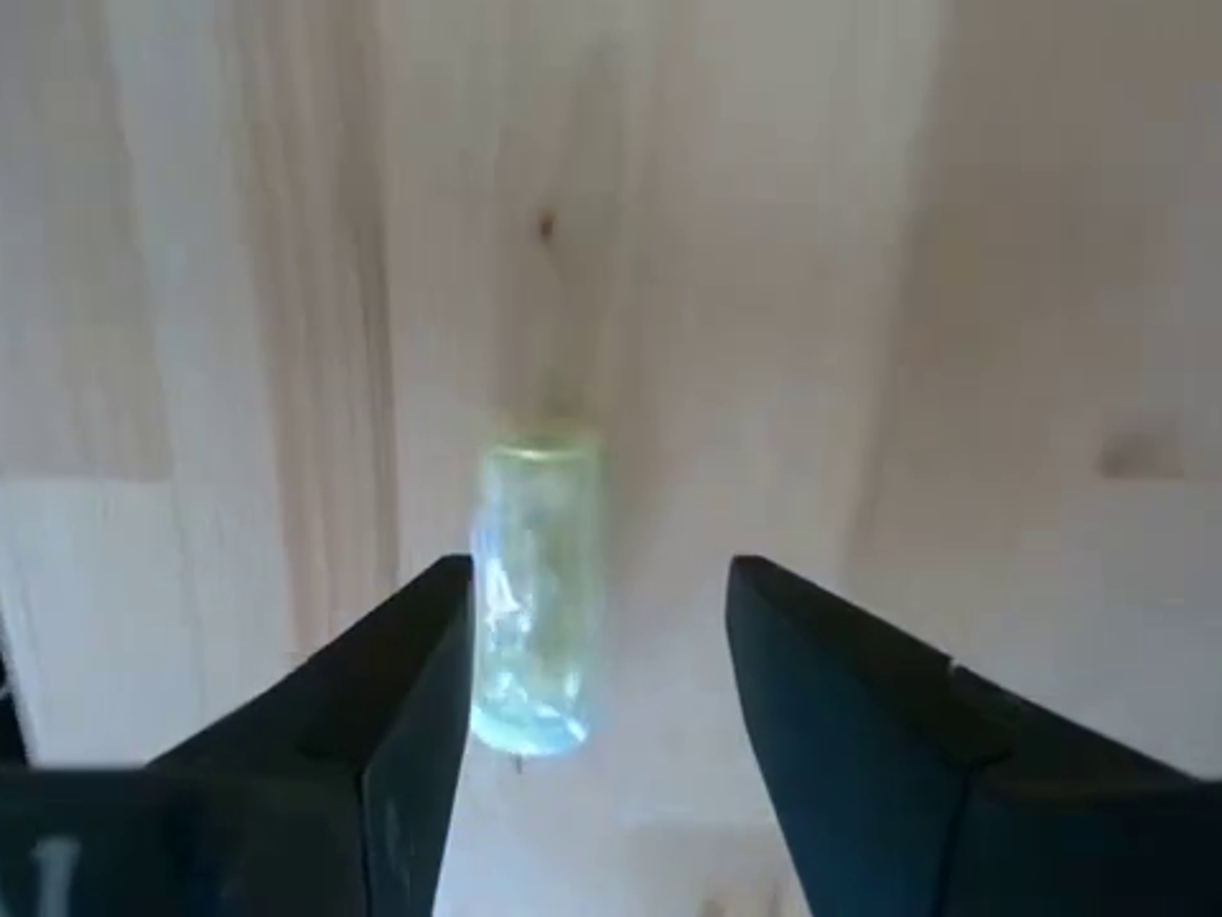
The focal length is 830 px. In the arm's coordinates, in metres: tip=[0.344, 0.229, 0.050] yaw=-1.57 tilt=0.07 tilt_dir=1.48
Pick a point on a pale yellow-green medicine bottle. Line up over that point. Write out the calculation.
Pale yellow-green medicine bottle: pixel (540, 513)
Spot straight below the gripper: (601, 448)
Error right in the image ~ -0.011 m
Error up in the image ~ -0.011 m
Image right, in the arm's axes = (cos(yaw), sin(yaw)) = (cos(-1.57), sin(-1.57)) = (0.001, -1.000)
Image up, in the arm's axes = (-sin(yaw), cos(yaw)) = (1.000, 0.001)
Move = error right * image right + error up * image up = -0.011 * (0.001, -1.000) + (-0.011) * (1.000, 0.001) = (-0.011, 0.011) m
New position = tip + move = (0.344, 0.229) + (-0.011, 0.011) = (0.333, 0.240) m
Length of the move = sqrt((-0.011)**2 + 0.011**2) = 0.016 m
Lined up before the move (within 0.02 m)? 0.016 < 0.02, so yes
